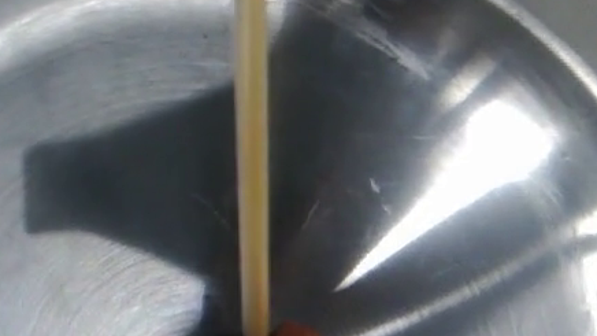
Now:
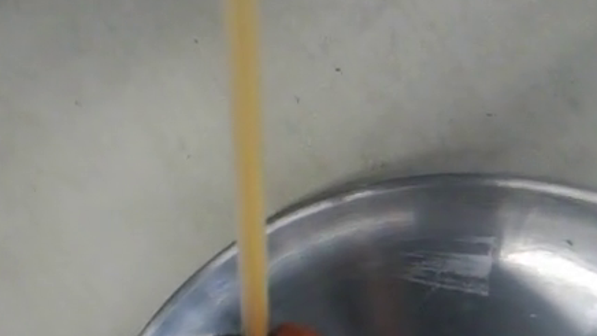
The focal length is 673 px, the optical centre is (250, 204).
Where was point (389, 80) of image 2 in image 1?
out of view
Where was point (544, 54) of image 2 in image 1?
out of view
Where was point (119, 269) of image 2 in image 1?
out of view
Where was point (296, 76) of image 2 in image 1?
out of view
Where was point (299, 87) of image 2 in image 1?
out of view
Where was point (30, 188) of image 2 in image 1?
out of view
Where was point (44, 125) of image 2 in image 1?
out of view
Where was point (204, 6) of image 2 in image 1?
out of view
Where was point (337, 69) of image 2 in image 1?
out of view
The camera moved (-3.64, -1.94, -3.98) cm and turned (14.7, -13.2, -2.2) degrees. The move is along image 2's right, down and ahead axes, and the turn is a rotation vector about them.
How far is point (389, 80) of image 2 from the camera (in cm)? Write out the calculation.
Same point in image 1: out of view, so can't triangulate
Estimated depth ≈ 21.0 cm
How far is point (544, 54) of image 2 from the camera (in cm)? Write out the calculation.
Same point in image 1: out of view, so can't triangulate
Estimated depth ≈ 19.8 cm
